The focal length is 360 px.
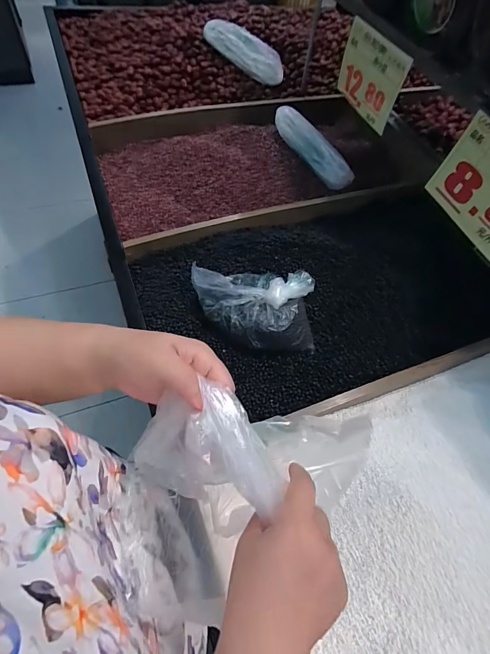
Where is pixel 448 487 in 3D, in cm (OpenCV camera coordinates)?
(27.5, 21.7, 48.0)

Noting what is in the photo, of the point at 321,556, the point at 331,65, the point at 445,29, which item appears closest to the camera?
the point at 321,556

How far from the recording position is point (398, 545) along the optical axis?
446 millimetres

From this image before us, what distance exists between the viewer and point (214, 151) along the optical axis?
87.7 centimetres

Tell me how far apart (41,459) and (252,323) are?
405 mm

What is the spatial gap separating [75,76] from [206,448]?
1.280 metres

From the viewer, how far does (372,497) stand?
47.1 cm

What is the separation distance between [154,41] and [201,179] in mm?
601

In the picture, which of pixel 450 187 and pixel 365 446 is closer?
pixel 365 446

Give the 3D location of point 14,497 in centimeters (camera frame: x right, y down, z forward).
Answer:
(-13.4, 9.9, 20.7)

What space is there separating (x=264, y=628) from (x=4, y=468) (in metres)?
0.190

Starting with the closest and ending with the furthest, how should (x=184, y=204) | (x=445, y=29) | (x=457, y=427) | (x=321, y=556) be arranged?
(x=321, y=556) < (x=457, y=427) < (x=445, y=29) < (x=184, y=204)

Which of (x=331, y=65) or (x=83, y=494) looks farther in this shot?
(x=331, y=65)

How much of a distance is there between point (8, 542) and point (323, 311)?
57.8 cm

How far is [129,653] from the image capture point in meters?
0.205

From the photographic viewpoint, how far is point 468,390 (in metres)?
0.619

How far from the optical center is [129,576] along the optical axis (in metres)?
0.285

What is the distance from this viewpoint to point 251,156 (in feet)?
3.012

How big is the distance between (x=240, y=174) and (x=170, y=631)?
84.6 cm

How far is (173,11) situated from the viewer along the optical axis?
4.128 feet

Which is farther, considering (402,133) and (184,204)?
(402,133)

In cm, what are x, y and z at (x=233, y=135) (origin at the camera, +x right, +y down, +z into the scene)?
(-3.2, -51.9, 96.6)

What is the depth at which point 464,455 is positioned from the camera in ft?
1.723
